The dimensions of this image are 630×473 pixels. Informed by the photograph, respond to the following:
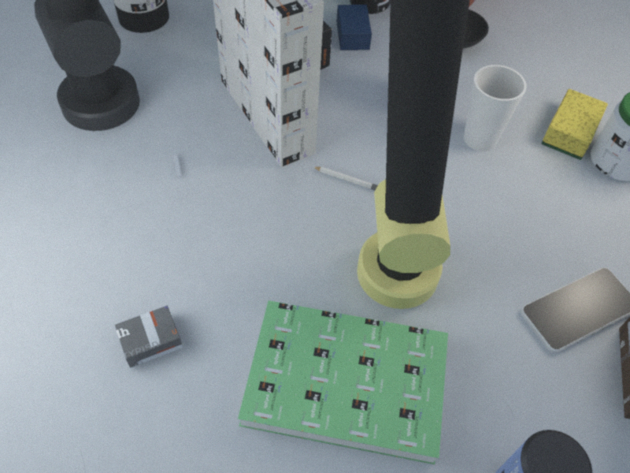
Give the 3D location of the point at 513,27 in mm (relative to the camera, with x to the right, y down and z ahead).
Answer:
(354, -371, 1161)

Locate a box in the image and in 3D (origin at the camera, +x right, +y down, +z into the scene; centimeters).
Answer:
(148,336), at (-19.5, 11.7, 76.3)

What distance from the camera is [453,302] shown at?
2.739ft

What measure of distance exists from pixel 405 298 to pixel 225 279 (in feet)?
0.76

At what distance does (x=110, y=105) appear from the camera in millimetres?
965

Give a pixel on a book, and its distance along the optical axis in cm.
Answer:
(347, 382), 74.1 cm

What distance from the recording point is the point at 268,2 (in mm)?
752

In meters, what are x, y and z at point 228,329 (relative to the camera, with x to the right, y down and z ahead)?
(-0.106, 0.114, 0.801)

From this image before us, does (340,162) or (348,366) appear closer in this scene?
(348,366)

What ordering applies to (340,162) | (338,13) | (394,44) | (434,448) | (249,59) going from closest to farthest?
(394,44), (434,448), (249,59), (340,162), (338,13)

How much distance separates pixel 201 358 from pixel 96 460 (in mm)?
158

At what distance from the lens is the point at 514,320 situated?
82.3 centimetres

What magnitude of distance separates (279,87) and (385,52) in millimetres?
347

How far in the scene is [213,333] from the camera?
797 mm

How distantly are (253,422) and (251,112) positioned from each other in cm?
46.8

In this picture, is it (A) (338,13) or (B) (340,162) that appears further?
(A) (338,13)

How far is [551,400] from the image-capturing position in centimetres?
76.4

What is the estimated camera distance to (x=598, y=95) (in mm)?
1067

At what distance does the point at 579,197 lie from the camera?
942 mm
